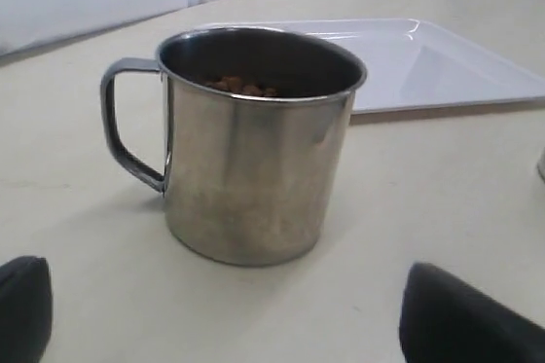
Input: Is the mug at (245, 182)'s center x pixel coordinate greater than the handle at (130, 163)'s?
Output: yes
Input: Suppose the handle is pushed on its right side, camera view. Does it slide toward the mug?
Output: no
